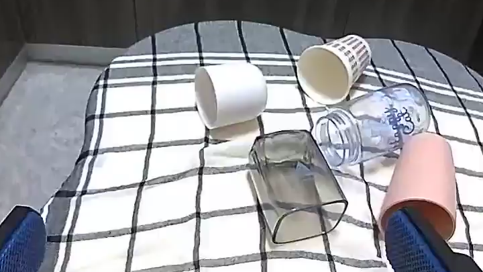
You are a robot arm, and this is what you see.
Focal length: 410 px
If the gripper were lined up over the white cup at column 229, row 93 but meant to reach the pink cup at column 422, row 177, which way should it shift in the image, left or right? right
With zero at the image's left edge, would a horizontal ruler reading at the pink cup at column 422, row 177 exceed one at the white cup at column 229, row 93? yes
